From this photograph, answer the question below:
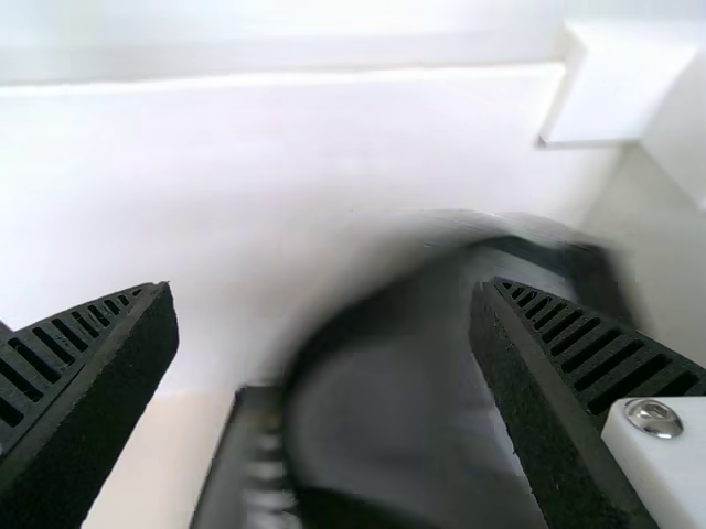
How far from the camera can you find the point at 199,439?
492 millimetres

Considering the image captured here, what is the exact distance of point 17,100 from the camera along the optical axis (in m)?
0.215

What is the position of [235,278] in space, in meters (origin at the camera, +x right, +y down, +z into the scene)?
(-0.097, 0.012, 0.357)

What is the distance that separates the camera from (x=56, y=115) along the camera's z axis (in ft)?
0.734

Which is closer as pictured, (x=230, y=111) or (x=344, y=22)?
(x=230, y=111)

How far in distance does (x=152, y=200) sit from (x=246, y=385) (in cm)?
31.2

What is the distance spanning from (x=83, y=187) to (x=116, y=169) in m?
0.026

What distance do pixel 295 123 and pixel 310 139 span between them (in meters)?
0.014

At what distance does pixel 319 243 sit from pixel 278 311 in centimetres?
10.1

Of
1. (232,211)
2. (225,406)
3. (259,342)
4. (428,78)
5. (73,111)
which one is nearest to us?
(73,111)

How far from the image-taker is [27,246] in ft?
0.961

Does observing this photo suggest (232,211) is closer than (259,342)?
Yes

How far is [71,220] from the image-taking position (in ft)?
0.920

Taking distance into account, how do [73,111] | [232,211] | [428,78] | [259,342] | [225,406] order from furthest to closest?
[225,406] > [259,342] > [232,211] > [428,78] > [73,111]

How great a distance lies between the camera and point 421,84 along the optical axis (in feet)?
0.843

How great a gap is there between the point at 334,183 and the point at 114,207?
14.4 centimetres

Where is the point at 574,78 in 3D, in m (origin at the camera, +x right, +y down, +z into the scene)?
(0.142, -0.119, 0.276)

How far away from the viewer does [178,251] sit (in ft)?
1.053

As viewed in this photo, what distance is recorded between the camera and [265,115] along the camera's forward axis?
0.245 m

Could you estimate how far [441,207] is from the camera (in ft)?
1.107

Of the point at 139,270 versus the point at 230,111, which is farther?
the point at 139,270

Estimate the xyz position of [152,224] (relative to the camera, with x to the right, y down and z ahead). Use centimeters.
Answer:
(-13.7, -2.7, 29.4)

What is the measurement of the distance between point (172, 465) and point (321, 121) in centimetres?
41.5
